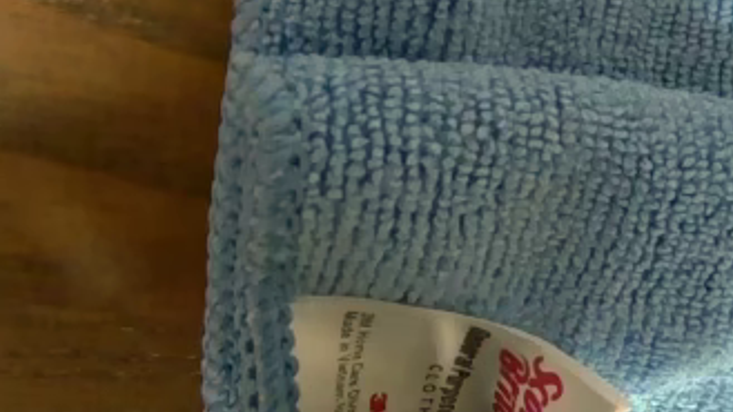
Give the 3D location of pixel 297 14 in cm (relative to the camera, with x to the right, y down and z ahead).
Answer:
(-0.7, -2.1, 8.1)

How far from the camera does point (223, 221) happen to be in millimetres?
79

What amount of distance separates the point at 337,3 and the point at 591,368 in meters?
0.053

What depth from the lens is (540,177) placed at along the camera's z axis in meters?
0.078

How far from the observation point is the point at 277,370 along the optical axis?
0.081 metres

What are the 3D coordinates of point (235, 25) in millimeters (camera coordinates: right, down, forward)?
(-14, -20, 82)

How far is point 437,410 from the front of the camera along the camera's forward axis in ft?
0.279

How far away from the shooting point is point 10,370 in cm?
8.5

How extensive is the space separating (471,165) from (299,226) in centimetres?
1.9

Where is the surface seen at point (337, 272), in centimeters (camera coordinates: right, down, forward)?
(-0.3, 0.7, 7.8)

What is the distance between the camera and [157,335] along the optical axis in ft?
0.288

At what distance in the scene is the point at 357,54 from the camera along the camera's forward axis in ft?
0.275

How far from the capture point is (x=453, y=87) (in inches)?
3.03

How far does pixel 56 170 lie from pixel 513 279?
0.051 meters

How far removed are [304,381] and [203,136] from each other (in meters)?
0.030

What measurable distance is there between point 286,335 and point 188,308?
0.015 metres

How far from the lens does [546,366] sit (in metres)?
0.084

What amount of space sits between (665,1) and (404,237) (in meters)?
0.048
